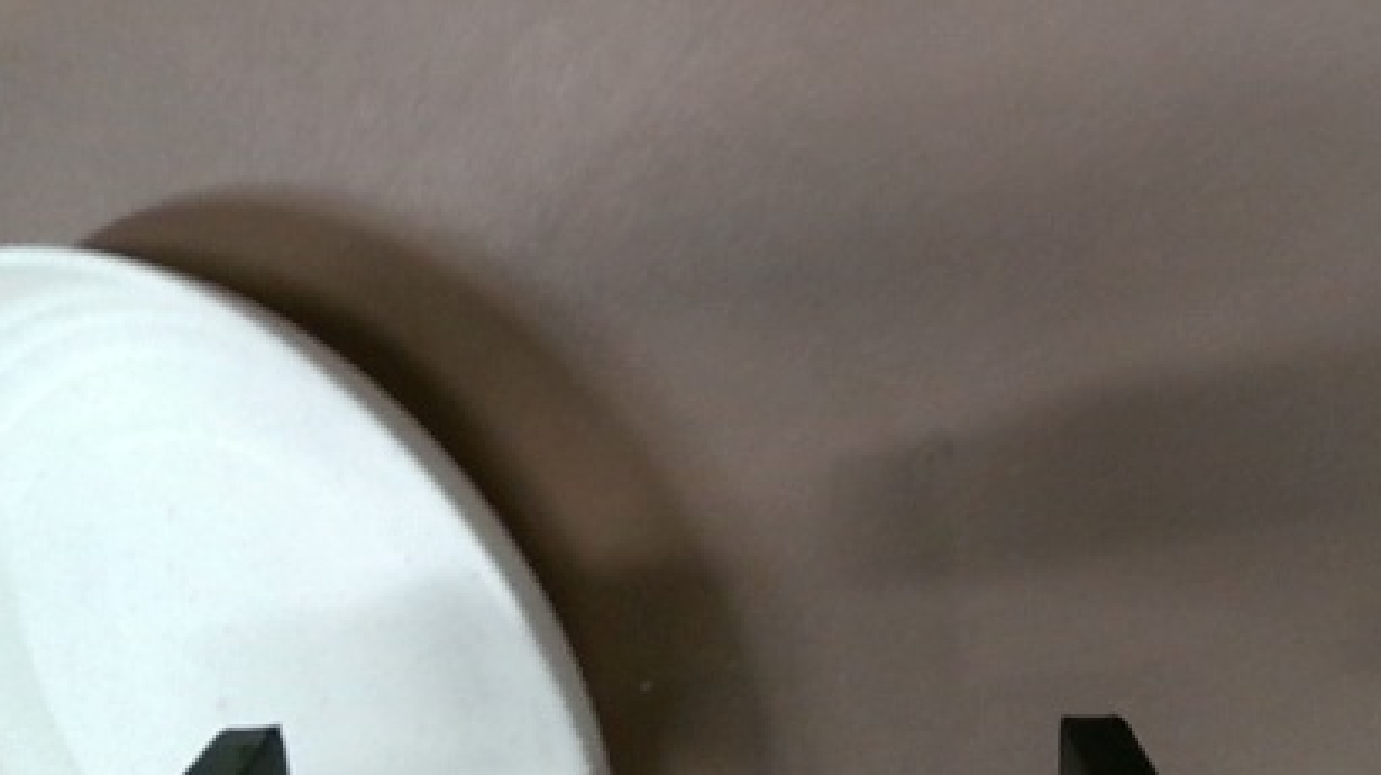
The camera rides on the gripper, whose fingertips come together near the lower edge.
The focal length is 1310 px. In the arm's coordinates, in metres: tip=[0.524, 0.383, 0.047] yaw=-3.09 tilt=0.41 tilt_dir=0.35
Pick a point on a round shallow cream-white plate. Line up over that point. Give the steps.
Round shallow cream-white plate: at (92, 517)
Spot straight below the gripper: (811, 579)
Offset right in the picture ≈ -0.150 m
Offset up in the picture ≈ -0.009 m (measured in the arm's xy plane; from this camera angle, the point appears above the landing spot)
Picture right, in the arm's axes = (cos(yaw), sin(yaw)) = (cos(-3.09), sin(-3.09)) = (-0.999, -0.052)
Picture up, in the arm's axes = (-sin(yaw), cos(yaw)) = (0.052, -0.999)
Move = offset right · picture right + offset up · picture up = -0.150 · (-0.999, -0.052) + (-0.009) · (0.052, -0.999) = (0.149, 0.017) m
Goal = tip + move = (0.524, 0.383) + (0.149, 0.017) = (0.673, 0.400) m
Length of the move = √(0.149² + 0.017²) = 0.150 m
Lined up already (within 0.02 m)? 0.150 ≥ 0.02, so no
